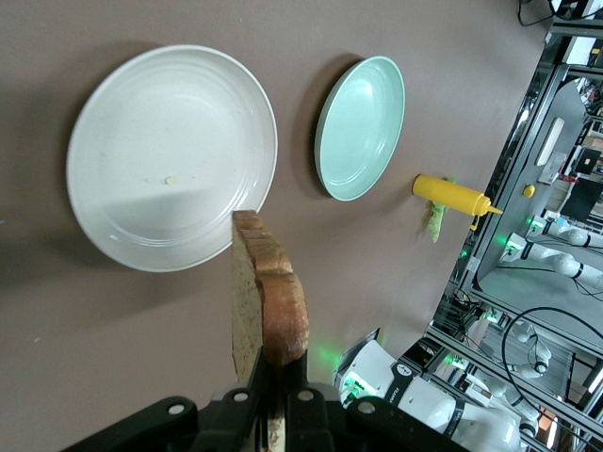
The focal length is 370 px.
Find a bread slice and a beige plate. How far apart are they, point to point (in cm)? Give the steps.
Bread slice: at (268, 301), depth ≈ 13.9 cm
Beige plate: at (170, 142), depth ≈ 31.8 cm
Difference across the image ≈ 14.7 cm
Depth difference = 31.8 − 13.9 = 17.9 cm
Distance = √(difference across the image² + depth difference²) = √(14.7² + 17.9²) = 23.2 cm
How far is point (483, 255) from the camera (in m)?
2.057
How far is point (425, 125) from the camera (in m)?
0.725
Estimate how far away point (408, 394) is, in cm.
86.5
